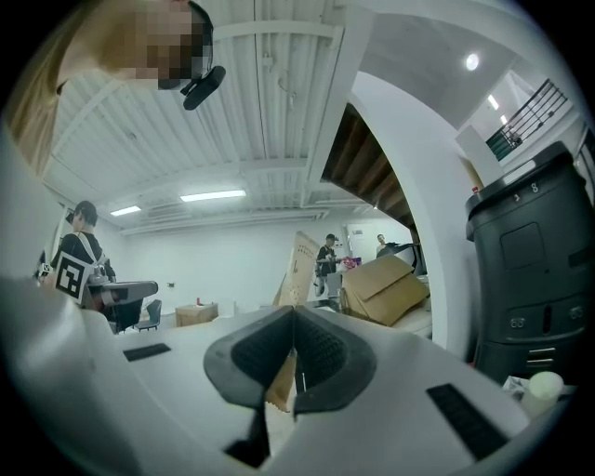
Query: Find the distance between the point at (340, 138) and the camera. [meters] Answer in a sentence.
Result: The point at (340, 138) appears at a camera distance of 1.675 meters.
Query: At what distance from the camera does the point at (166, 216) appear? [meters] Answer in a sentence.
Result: The range from the camera to the point at (166, 216) is 2.733 meters.
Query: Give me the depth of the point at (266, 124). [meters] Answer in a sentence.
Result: From the lens, the point at (266, 124) is about 1.458 meters away.
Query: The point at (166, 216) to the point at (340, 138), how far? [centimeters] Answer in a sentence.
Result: The direct distance between the point at (166, 216) and the point at (340, 138) works out to 406.0 centimeters.
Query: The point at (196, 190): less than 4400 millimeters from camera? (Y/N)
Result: Y
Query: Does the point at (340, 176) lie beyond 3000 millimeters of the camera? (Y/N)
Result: N
